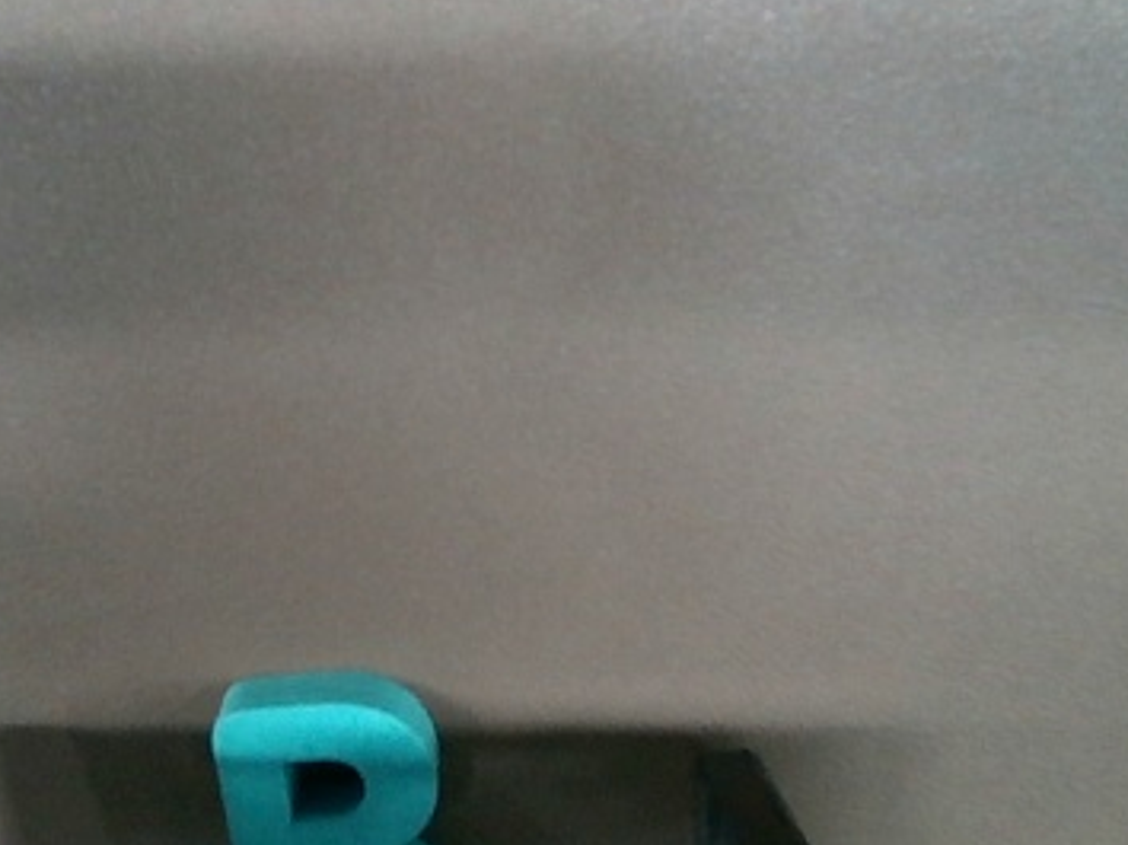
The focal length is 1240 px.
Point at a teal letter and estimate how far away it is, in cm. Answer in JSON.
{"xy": [326, 754], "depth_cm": 13.9}
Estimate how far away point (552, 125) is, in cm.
13.0
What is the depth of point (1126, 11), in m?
0.124
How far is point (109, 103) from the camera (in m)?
0.132
